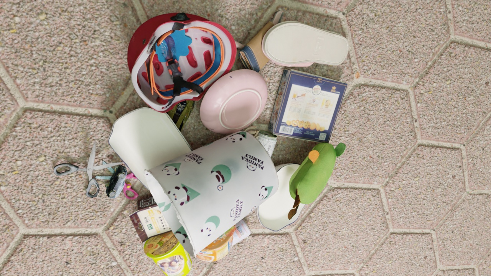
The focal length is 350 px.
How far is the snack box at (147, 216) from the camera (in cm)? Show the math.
Edges: (138, 199), (157, 234)
Physical size ≈ 10.7 cm
Size in the image = sqrt((157 - 138)^2 + (234 - 199)^2) = 40 px
Depth = focal length * physical size / size in the image = 350 * 10.7 / 40 = 93.6 cm
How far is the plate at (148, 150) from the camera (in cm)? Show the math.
Edges: (124, 114), (166, 162)
Physical size ≈ 16.1 cm
Size in the image = sqrt((166 - 124)^2 + (162 - 114)^2) = 64 px
Depth = focal length * physical size / size in the image = 350 * 16.1 / 64 = 88.0 cm
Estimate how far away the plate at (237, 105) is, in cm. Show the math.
Edges: (201, 101), (266, 101)
Physical size ≈ 16.3 cm
Size in the image = 266 - 201 = 65 px
Depth = focal length * physical size / size in the image = 350 * 16.3 / 65 = 87.8 cm
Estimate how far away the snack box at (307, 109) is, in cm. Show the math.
Edges: (314, 74), (297, 138)
Physical size ≈ 18.5 cm
Size in the image = sqrt((314 - 297)^2 + (138 - 74)^2) = 66 px
Depth = focal length * physical size / size in the image = 350 * 18.5 / 66 = 98.1 cm
